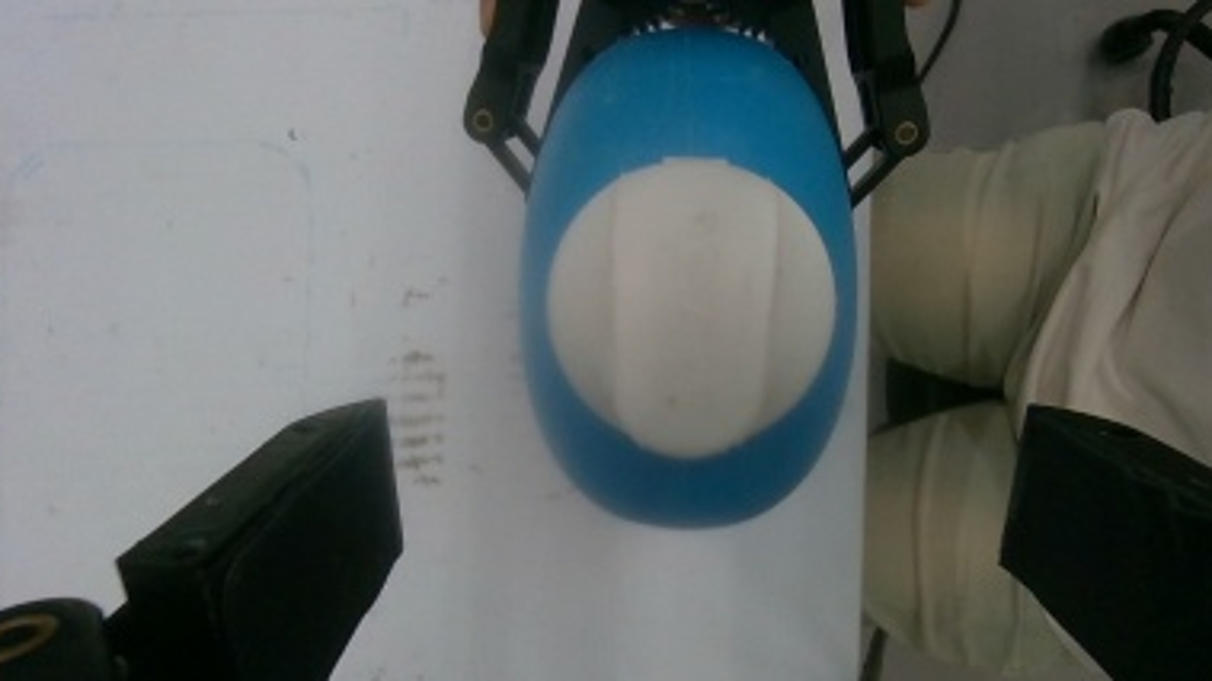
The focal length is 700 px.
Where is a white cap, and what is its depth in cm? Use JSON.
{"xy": [689, 314], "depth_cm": 7.7}
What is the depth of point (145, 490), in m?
0.392
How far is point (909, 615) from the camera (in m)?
0.490
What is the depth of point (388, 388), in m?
0.382
